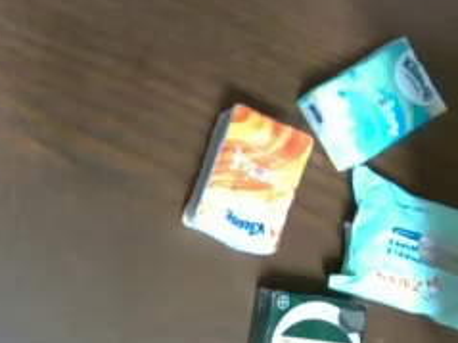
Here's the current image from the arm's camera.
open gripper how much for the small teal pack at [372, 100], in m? Maybe 0.052 m.
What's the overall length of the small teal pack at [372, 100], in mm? 77 mm end to end.
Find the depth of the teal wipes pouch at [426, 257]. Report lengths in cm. 36.9 cm from the camera.
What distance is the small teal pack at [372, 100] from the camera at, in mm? That's 368 mm.
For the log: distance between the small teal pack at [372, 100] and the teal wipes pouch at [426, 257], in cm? Best guess: 9.9 cm.
